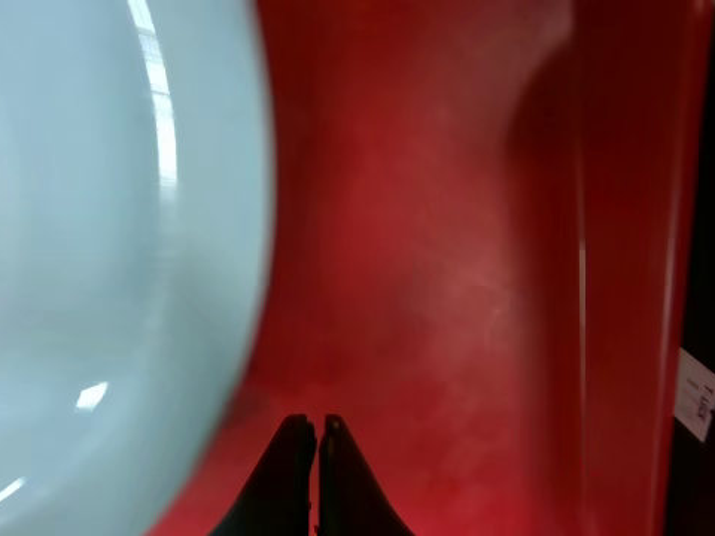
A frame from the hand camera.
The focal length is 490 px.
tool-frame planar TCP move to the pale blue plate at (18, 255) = Left by 6 centimeters; up by 3 centimeters
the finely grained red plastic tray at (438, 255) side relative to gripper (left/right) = Right
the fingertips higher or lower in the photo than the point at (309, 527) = Higher
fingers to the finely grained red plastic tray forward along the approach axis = 3 centimeters
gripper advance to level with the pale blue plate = 1 centimeter
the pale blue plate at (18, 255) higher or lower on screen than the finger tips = Higher
